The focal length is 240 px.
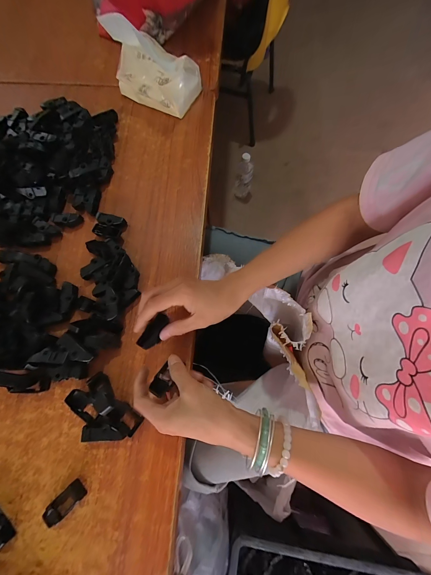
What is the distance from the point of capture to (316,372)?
13.13 inches

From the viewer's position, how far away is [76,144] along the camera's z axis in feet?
1.339

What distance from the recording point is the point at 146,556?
279mm

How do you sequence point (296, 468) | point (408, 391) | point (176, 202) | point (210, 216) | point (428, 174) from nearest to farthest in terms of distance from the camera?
point (408, 391), point (428, 174), point (296, 468), point (176, 202), point (210, 216)

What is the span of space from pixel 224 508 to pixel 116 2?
121.1 centimetres

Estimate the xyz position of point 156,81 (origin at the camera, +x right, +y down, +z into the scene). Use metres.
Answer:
(-0.100, -0.348, 0.398)

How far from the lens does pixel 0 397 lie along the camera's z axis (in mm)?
322

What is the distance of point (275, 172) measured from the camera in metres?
1.197

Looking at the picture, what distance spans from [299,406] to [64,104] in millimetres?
660

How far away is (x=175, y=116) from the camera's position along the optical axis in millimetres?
437

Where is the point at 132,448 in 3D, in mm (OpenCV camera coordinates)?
(-104, 201, 304)

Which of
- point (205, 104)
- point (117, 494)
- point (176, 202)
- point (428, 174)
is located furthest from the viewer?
point (205, 104)

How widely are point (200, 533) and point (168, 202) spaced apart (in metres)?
0.863

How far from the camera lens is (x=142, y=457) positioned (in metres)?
0.302

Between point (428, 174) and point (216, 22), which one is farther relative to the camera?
point (216, 22)

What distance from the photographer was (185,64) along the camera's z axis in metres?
0.402

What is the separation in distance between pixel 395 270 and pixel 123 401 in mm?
336

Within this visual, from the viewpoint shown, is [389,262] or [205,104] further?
[205,104]

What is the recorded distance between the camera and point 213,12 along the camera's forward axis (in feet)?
1.599

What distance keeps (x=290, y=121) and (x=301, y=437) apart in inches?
56.09

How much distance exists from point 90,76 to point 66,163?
0.233m

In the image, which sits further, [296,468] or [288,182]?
[288,182]

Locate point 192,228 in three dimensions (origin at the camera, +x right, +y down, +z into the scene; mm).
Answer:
(-37, -96, 388)
